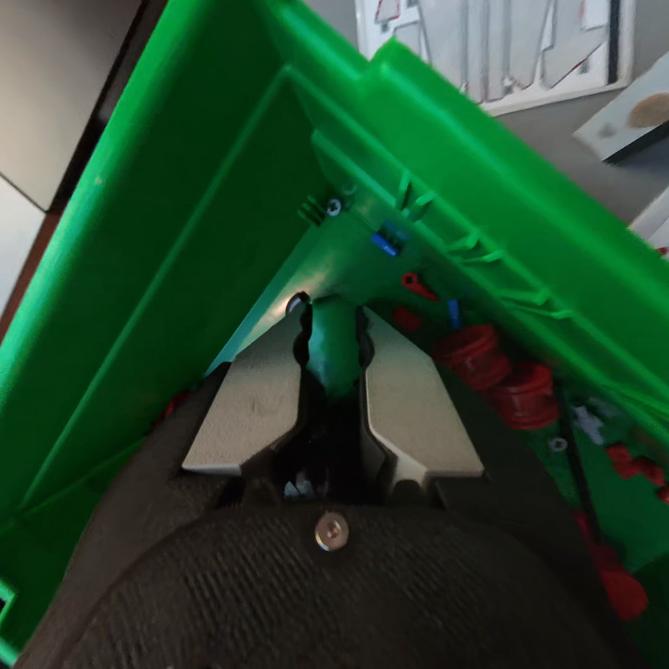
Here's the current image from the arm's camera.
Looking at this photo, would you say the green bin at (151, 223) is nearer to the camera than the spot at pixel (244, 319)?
Yes
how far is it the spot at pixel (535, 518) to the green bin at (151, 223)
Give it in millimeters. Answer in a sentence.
The segment joining the spot at pixel (535, 518) and the green bin at (151, 223) has a length of 109 millimeters.
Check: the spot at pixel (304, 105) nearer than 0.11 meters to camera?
Yes
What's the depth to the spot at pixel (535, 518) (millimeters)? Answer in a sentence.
The z-distance from the camera to the spot at pixel (535, 518) is 55 millimeters.
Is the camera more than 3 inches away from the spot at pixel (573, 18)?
Yes
